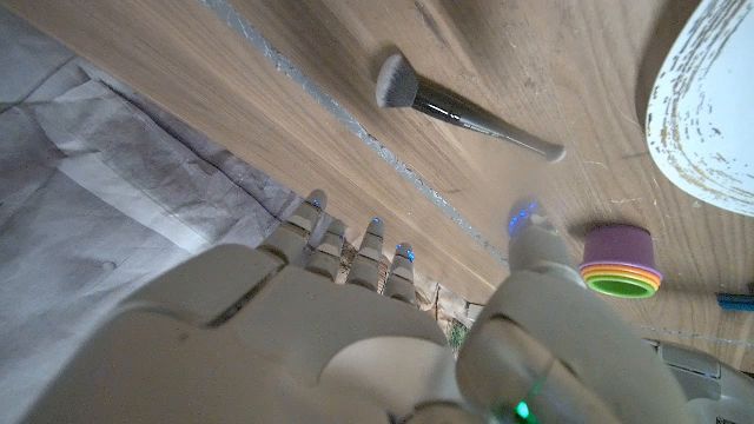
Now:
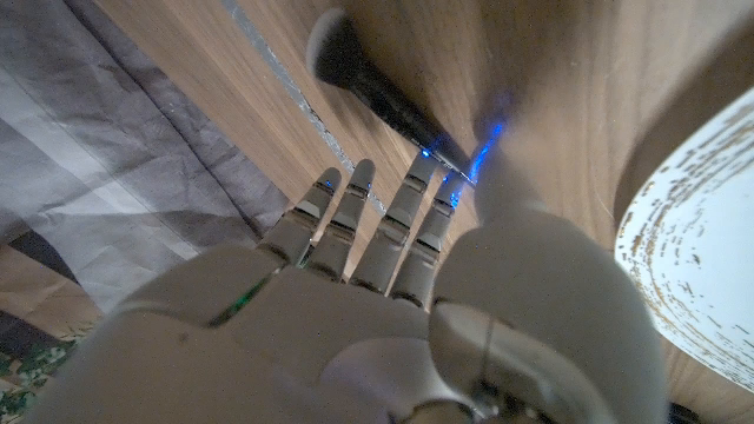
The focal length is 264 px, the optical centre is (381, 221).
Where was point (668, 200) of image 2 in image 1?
[675, 95]
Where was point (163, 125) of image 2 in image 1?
[238, 193]
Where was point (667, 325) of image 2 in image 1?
[716, 195]
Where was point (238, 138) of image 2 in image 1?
[295, 182]
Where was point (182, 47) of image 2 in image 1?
[252, 125]
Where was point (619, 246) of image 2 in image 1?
[651, 143]
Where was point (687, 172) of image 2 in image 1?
[680, 71]
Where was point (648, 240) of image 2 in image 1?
[672, 130]
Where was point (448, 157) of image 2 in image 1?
[493, 128]
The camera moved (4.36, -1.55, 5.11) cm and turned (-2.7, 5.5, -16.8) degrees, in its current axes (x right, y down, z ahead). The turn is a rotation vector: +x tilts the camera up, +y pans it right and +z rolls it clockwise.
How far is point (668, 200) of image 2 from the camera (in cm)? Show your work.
Same point in image 1: (675, 95)
Lens distortion: small, but non-square pixels can throw off triangulation
Depth by eye ≈ 9.9 cm
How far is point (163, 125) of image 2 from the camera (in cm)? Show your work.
Same point in image 1: (238, 193)
Lens distortion: small
With the camera's turn undone = (238, 193) rotated by (2.7, -5.5, 16.8) degrees = (219, 132)
Disparity in x = 219 − 163 = 56 px
Pixels from centre = 219 − 381 = -162 px
Depth = (focal length × move right − pixels from centre × move ahead) ÷ disparity = (264 × 4.36 − (-162) × 5.11) ÷ 56 = (1151.04 − (-827.82)) ÷ 56 = 1978.86 ÷ 56 = 35.3 cm
